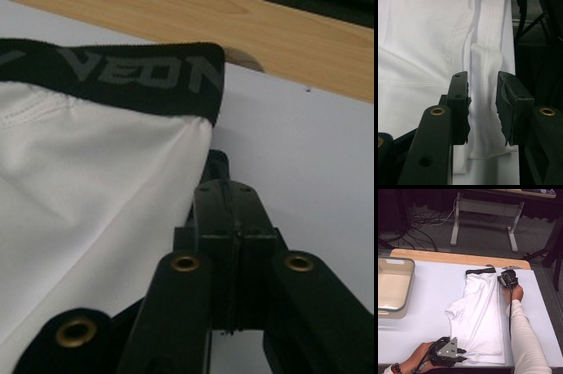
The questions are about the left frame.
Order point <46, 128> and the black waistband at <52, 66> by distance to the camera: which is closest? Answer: Point <46, 128> is closer.
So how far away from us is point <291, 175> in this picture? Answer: Around 14.2 centimeters.
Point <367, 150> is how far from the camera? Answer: 15.1 centimeters.
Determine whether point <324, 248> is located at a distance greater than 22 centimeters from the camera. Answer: no
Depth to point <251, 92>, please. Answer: 16.6 centimeters from the camera.
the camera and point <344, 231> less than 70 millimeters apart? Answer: no
